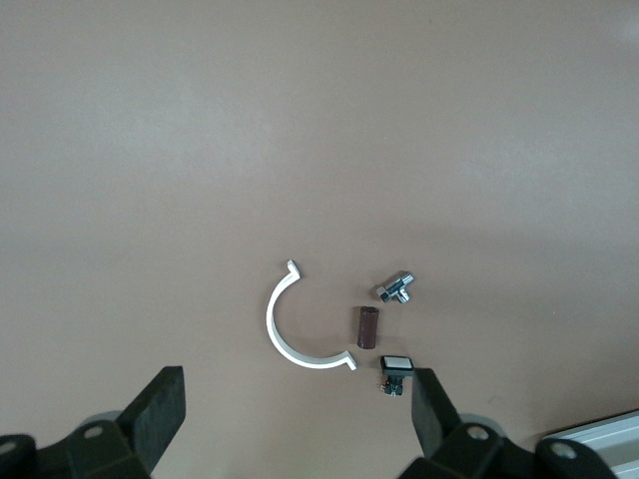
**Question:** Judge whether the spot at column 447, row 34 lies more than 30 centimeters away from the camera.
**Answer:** Yep.

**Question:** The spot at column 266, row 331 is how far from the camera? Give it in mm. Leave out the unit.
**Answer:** 620

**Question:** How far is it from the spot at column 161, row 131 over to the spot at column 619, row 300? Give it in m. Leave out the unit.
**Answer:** 0.762

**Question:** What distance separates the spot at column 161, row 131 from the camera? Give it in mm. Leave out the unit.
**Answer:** 565

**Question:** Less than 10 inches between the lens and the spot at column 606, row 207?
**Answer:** Nope.

